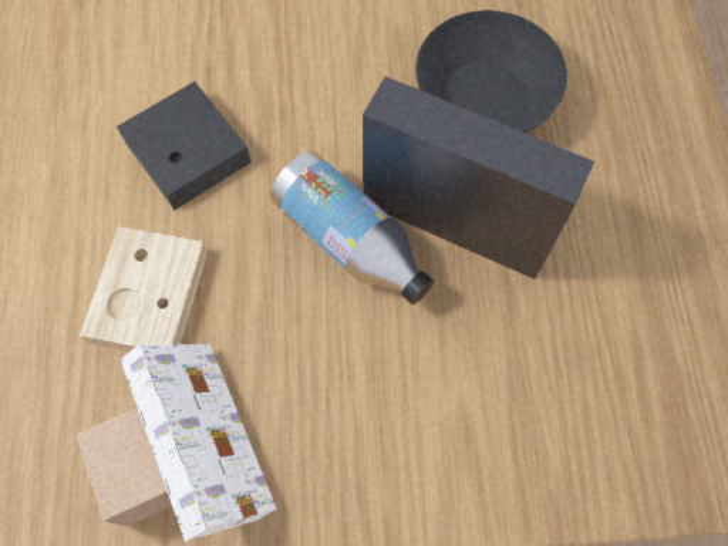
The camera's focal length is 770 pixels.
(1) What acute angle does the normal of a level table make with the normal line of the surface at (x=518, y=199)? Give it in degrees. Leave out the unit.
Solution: 90
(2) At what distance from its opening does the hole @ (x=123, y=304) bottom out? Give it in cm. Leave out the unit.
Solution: 0.5
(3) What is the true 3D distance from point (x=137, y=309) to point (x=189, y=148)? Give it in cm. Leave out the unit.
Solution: 16.6
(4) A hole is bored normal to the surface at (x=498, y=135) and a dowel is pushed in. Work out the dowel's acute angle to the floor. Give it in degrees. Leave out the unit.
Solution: 90
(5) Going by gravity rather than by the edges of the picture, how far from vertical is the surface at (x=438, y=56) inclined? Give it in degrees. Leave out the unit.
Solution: 36
